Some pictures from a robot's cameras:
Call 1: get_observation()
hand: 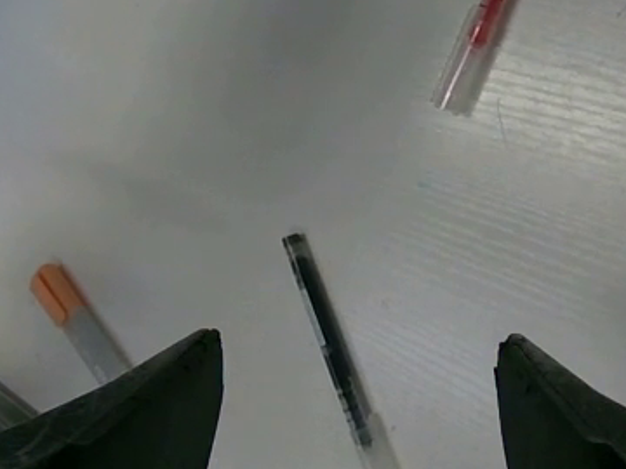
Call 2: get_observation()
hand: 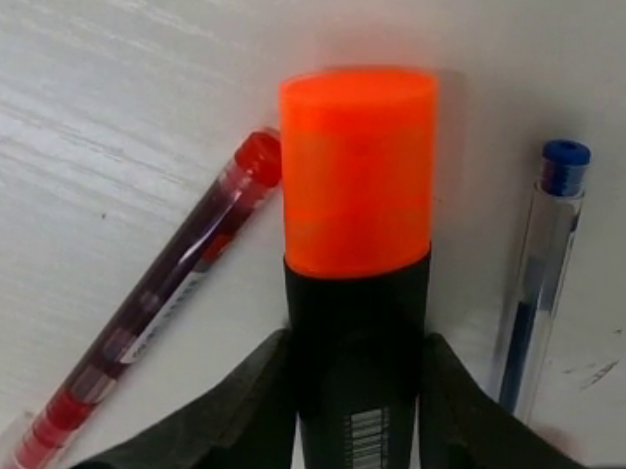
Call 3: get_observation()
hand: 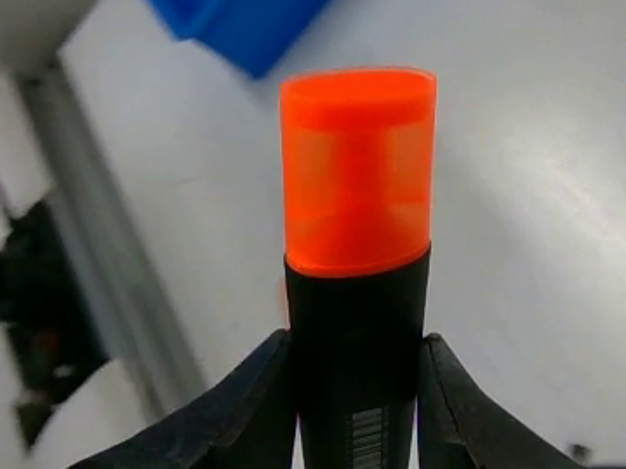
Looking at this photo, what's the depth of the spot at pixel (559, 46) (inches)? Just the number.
16
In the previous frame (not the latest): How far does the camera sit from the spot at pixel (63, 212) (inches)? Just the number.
5
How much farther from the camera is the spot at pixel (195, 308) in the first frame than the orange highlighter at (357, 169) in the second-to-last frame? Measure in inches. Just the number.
12
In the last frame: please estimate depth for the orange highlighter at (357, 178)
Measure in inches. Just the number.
4
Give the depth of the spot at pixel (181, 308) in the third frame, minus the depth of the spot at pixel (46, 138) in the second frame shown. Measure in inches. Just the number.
17
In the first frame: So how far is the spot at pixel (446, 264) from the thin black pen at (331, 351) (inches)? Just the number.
3
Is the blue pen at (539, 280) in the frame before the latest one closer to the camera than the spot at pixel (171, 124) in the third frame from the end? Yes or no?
yes
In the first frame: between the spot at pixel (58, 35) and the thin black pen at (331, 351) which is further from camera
spot at pixel (58, 35)
